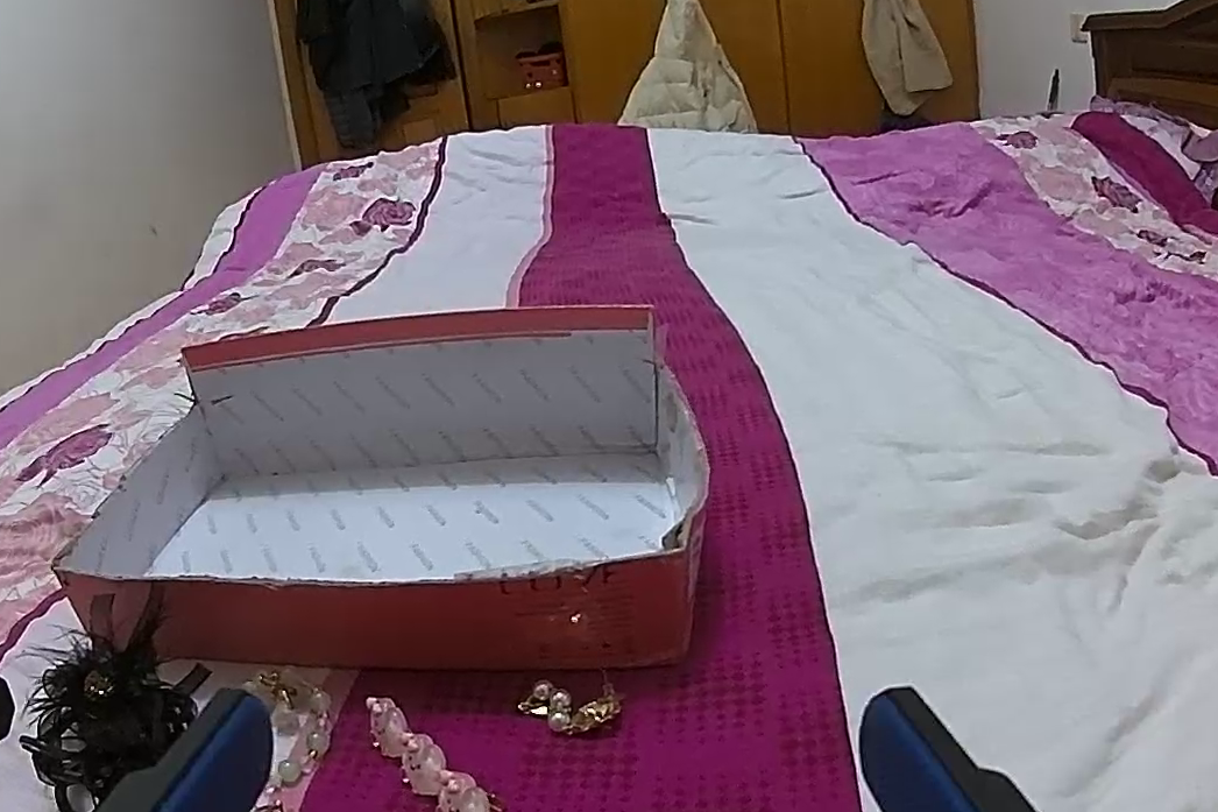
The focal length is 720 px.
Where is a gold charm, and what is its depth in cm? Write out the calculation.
Position in the image: (544, 699)
Endpoints: (520, 711), (619, 700)
Size in the image = sqrt((619 - 520)^2 + (711 - 700)^2) = 100 px
Actual size: about 3.5 cm
Depth = focal length * actual size / size in the image = 720 * 3.5 / 100 = 25.2 cm
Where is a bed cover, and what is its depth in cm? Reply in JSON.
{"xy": [1055, 452], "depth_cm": 32.9}
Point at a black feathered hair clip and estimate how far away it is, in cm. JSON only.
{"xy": [104, 710], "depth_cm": 21.0}
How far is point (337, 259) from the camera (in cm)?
98.9
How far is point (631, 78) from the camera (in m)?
2.30
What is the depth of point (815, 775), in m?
0.20
